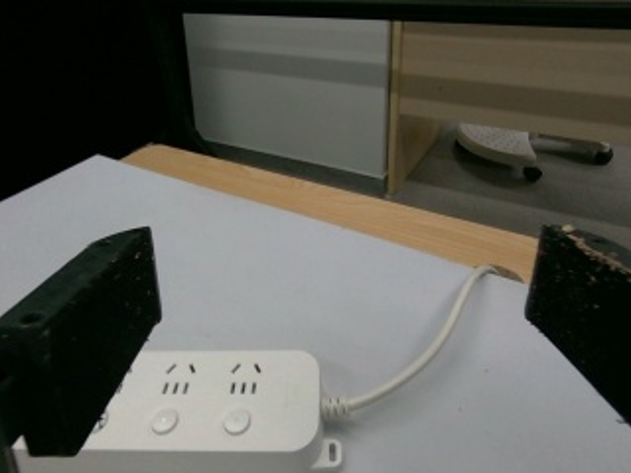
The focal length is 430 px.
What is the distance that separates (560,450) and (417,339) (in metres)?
0.109

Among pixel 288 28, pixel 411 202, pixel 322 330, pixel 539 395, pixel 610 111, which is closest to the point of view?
pixel 539 395

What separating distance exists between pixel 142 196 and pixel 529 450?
467 mm

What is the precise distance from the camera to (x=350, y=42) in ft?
4.651

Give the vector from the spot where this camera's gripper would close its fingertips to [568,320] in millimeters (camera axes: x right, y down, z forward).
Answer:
(45, 11, -25)

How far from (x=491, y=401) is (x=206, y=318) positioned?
220mm

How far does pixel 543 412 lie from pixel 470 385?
0.044 meters

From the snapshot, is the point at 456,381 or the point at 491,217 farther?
the point at 491,217

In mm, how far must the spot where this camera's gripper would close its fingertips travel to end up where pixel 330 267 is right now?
285

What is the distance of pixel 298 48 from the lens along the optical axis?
4.934ft

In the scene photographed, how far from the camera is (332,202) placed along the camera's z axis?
1.684 feet

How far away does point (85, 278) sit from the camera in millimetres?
73

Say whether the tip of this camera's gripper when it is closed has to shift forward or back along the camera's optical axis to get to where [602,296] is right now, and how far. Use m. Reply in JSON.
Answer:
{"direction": "back", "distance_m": 0.034}

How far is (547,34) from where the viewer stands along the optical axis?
117.9 cm

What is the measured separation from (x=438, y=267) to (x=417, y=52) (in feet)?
3.822

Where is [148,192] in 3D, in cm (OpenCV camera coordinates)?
(-20.9, -5.6, 53.1)

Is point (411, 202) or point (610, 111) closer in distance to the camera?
point (610, 111)

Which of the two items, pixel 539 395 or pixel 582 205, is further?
pixel 582 205

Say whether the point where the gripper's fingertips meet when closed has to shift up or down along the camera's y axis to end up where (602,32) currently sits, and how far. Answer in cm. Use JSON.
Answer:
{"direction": "up", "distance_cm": 53.9}

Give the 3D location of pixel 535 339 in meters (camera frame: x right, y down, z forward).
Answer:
(0.160, 0.076, 0.315)

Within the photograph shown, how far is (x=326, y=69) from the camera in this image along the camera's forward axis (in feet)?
4.931

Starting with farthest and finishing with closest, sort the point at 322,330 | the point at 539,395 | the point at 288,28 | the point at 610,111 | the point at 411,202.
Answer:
the point at 411,202
the point at 288,28
the point at 610,111
the point at 322,330
the point at 539,395

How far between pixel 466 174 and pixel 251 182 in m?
1.429

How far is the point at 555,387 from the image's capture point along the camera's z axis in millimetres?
281

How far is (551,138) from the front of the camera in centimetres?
195.1

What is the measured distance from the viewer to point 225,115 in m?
1.784

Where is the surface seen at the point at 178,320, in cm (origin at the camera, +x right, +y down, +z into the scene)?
(-11.2, 6.9, 34.9)
